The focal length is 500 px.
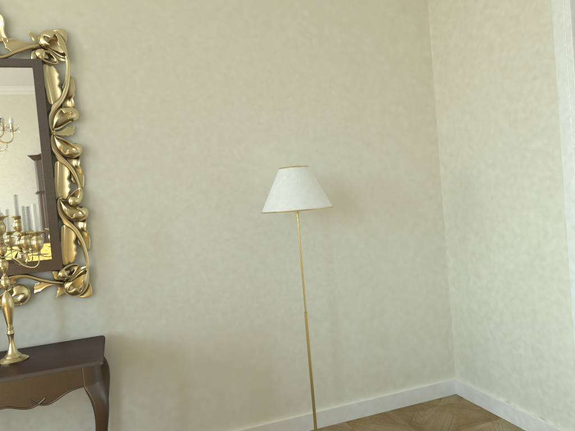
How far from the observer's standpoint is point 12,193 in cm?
242

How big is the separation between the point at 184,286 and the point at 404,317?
1.42 meters

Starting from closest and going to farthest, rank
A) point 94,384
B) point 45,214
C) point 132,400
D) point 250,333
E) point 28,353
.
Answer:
point 94,384, point 28,353, point 45,214, point 132,400, point 250,333

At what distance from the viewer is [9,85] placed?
2.41 m

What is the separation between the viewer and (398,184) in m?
3.19

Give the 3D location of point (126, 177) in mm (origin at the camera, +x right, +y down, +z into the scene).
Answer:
(-855, -201, 2639)

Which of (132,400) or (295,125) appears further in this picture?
(295,125)

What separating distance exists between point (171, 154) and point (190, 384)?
4.18 feet

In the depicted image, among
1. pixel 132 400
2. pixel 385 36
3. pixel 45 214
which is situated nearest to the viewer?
pixel 45 214

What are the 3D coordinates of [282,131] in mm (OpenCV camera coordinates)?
(-28, -493, 2926)

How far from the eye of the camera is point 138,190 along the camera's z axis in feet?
8.73

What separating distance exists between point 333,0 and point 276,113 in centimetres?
80

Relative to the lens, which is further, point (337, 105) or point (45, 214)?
point (337, 105)

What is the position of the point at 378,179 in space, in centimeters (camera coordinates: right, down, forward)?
(57, -23, 314)

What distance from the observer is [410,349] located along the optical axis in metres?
3.22

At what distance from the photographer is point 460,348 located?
3.26 meters

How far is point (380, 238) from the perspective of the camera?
10.3 ft

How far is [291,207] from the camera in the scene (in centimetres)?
245

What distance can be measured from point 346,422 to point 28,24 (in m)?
2.81

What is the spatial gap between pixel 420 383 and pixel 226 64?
233 centimetres

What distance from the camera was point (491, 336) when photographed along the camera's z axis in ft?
9.74

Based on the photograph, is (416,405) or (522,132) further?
(416,405)

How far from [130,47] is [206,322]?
155cm
